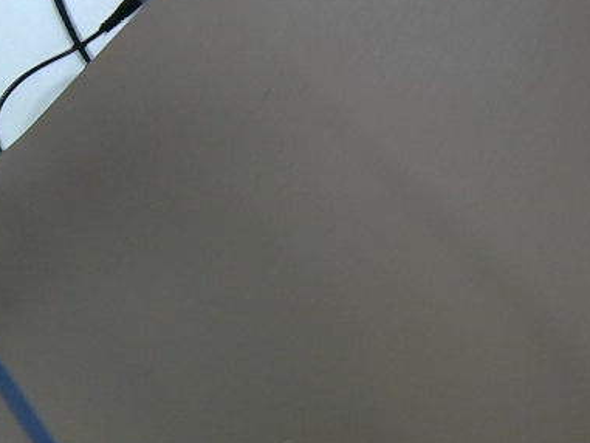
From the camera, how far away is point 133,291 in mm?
339

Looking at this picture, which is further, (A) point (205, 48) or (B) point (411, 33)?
(A) point (205, 48)

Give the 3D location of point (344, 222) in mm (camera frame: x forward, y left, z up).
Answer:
(308, -21, 0)

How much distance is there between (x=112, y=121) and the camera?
1.157ft

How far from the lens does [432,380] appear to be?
288mm

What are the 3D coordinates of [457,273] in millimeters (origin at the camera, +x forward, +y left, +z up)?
(289, -66, -21)

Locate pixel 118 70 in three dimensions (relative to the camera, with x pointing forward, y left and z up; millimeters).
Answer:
(355, 86, 74)

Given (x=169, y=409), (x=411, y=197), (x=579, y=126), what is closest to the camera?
(x=579, y=126)

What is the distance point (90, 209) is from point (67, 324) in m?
0.055

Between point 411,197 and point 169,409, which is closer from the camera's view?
point 411,197

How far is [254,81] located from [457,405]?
167 mm

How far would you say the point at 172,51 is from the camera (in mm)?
346

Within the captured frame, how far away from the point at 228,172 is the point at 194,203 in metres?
0.022

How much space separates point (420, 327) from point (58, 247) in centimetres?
18.0

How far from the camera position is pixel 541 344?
275 millimetres

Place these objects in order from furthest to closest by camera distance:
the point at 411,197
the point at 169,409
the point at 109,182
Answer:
the point at 109,182 → the point at 169,409 → the point at 411,197

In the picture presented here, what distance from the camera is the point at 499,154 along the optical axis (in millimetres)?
288

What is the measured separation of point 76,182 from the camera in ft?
1.167

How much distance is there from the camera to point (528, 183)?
283 millimetres

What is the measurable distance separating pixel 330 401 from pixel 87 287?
0.130 meters

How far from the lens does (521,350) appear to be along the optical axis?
10.91 inches

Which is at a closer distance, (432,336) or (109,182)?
(432,336)

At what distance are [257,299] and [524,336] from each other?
11.4cm
